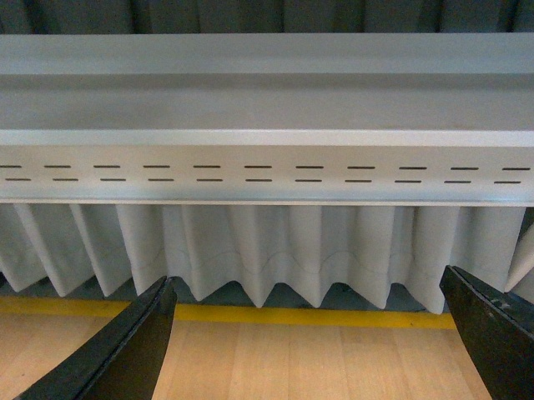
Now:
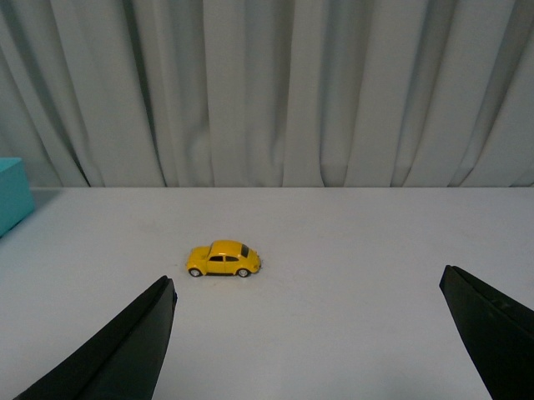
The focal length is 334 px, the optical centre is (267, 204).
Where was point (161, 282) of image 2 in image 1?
on the gripper
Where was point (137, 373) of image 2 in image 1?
on the gripper
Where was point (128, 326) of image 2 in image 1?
on the gripper
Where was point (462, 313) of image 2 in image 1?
on the gripper
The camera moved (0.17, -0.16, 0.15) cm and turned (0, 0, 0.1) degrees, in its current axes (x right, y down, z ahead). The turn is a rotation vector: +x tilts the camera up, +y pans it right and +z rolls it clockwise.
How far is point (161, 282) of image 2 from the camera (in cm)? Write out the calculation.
In image 1: it moves with the camera, so can't triangulate
Estimated depth ≈ 9.3 cm
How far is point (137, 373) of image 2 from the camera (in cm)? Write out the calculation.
In image 1: it moves with the camera, so can't triangulate
Estimated depth ≈ 7.8 cm
